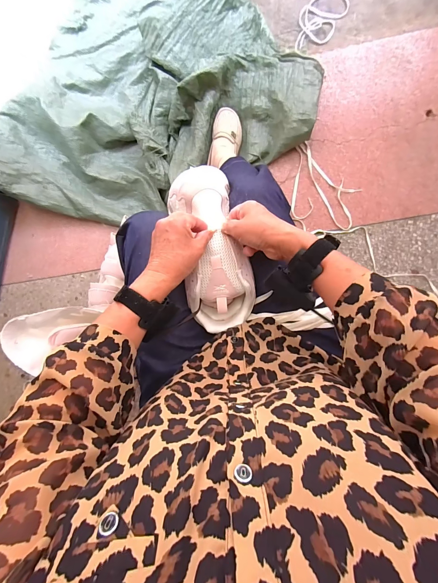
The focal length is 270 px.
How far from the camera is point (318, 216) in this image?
0.83m

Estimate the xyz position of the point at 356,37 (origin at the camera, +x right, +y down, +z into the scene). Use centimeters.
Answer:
(39.7, -73.3, 78.2)

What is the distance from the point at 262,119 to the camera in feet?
2.56

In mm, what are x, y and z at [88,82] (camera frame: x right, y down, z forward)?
(-381, -611, 791)

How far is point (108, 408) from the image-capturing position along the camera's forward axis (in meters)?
0.27

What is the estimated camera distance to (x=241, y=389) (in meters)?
0.31

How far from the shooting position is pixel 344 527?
15.0 cm

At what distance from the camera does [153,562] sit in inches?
5.91

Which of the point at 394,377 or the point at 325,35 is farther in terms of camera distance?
the point at 325,35

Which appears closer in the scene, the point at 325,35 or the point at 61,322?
the point at 61,322

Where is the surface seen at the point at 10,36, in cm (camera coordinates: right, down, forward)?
(-104.7, -128.1, 135.9)

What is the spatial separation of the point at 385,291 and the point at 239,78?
2.572 ft

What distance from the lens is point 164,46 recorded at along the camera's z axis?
2.383 ft

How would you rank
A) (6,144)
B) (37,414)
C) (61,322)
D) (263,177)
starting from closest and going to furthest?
(37,414)
(263,177)
(61,322)
(6,144)

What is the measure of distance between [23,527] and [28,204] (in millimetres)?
948

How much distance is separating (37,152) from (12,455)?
87.2cm

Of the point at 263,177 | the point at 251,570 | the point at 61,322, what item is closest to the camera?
the point at 251,570

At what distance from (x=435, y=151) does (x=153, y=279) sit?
37.22 inches

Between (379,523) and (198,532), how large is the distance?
10.4cm

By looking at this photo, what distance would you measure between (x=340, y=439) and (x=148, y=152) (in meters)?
0.80

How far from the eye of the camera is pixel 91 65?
794mm

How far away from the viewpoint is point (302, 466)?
0.18 meters

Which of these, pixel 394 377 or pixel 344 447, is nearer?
pixel 344 447
